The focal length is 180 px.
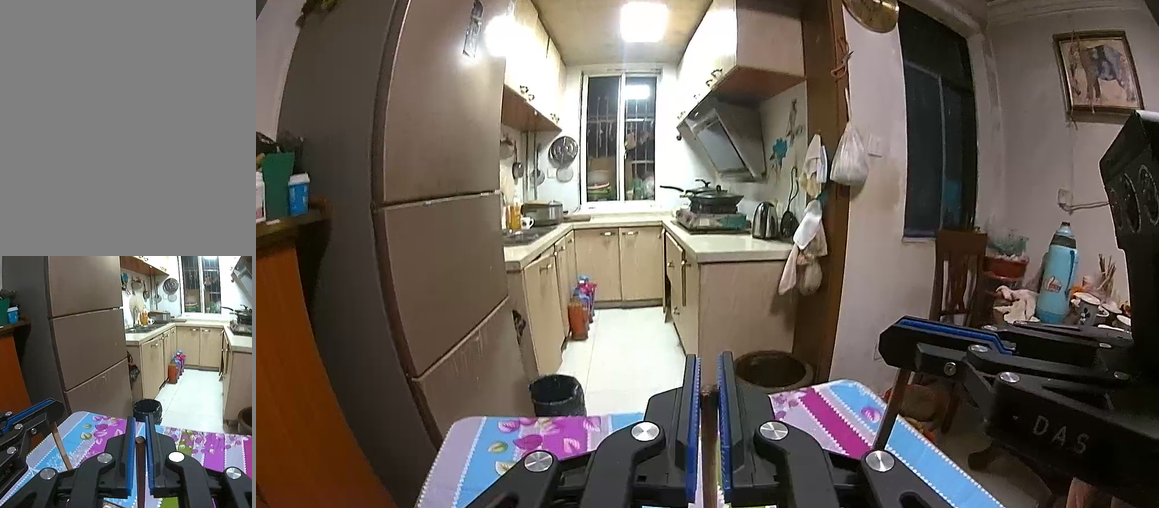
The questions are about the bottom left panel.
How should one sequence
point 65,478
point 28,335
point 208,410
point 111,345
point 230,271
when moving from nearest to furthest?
point 65,478 → point 28,335 → point 111,345 → point 208,410 → point 230,271

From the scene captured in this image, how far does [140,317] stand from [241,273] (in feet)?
5.370

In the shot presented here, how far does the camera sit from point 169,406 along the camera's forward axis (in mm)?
2017

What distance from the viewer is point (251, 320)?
1560 millimetres

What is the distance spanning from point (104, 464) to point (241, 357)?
1484 millimetres

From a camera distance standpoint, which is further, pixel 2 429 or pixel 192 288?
pixel 192 288

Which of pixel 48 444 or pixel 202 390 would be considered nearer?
pixel 48 444

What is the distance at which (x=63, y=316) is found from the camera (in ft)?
2.488

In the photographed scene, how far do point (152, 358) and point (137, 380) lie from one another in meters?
0.332

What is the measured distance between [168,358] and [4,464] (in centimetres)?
254.2

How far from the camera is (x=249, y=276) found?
149.2cm

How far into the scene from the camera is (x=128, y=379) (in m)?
1.326

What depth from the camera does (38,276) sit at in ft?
2.250

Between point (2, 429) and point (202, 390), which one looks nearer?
point (2, 429)

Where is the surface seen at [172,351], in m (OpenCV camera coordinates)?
(0.703, -0.464, 2.680)

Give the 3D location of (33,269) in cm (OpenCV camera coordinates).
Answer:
(-46.6, -54.0, 69.0)

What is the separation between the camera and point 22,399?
88.5 cm

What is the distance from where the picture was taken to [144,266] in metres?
2.081

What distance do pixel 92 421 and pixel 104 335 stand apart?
0.542 metres

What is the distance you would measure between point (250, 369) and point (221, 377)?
4.534 ft

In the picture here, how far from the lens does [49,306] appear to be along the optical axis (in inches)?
27.49

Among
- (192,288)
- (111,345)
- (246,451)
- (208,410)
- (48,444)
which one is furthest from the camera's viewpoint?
(192,288)

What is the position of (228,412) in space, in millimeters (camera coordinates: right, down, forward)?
(939, 282, 1490)
